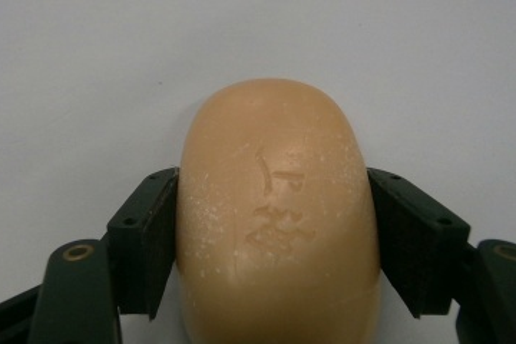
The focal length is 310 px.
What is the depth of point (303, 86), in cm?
9.1
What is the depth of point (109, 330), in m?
0.047
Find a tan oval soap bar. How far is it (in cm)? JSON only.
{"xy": [278, 255], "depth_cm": 6.8}
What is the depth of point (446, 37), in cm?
13.2
